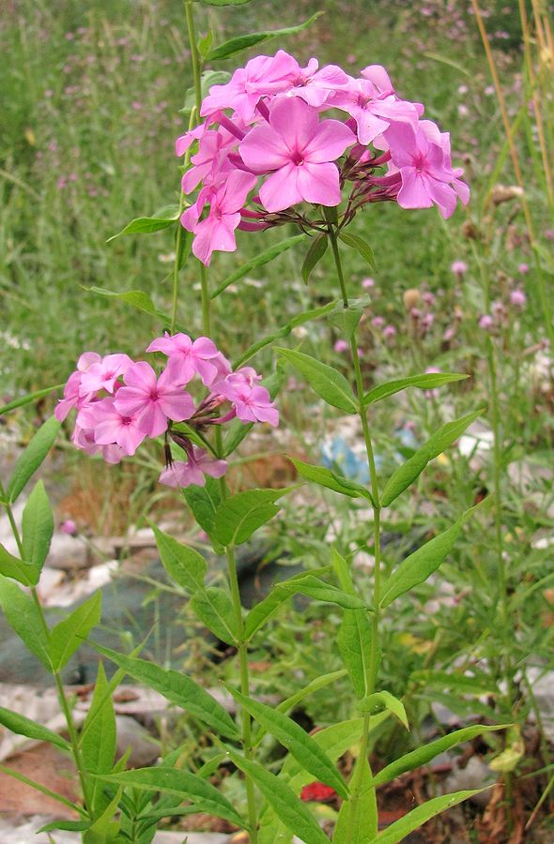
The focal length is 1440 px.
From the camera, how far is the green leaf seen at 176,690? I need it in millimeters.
418 millimeters
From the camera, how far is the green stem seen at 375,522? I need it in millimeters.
391 millimeters
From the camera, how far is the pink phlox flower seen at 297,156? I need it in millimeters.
359 millimeters
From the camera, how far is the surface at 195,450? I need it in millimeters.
409 millimeters
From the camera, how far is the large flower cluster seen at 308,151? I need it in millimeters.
357 millimeters
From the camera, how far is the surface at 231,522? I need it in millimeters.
412 millimeters
